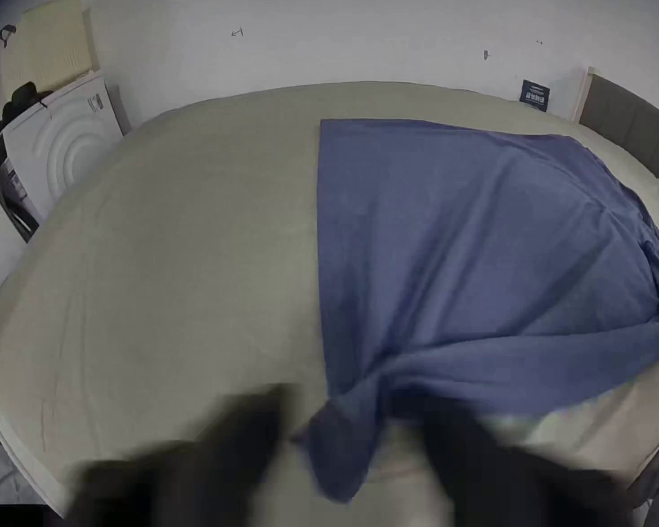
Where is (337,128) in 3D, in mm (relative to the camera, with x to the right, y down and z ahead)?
(9, -217, 377)

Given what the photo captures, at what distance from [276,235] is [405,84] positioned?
0.904 m

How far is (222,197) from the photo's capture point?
10.91 inches

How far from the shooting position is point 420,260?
195 mm

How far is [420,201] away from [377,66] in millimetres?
912

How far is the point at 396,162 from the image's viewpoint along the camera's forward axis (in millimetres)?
289

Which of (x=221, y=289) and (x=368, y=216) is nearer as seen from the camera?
(x=221, y=289)

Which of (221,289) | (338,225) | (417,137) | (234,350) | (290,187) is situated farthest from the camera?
(417,137)

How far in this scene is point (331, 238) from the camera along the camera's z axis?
216 millimetres

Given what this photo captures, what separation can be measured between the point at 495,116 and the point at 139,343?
0.825 meters

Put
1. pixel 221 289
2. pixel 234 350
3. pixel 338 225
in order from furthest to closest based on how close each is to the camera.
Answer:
pixel 338 225 > pixel 221 289 > pixel 234 350

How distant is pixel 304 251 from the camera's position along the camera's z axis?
21.1 cm

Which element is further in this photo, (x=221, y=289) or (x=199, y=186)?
(x=199, y=186)

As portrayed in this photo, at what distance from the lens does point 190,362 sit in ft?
0.511

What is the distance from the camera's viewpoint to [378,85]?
749mm

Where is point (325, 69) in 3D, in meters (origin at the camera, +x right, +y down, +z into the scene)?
(-0.033, -0.759, 0.817)

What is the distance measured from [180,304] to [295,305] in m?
0.100

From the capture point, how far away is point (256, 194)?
0.273 metres

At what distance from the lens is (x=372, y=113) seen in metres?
0.455

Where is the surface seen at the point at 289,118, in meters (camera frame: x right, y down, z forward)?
(-0.085, -0.293, 0.463)

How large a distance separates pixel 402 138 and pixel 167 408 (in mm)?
404

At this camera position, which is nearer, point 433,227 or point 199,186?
point 433,227

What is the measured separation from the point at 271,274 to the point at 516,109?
0.992 metres
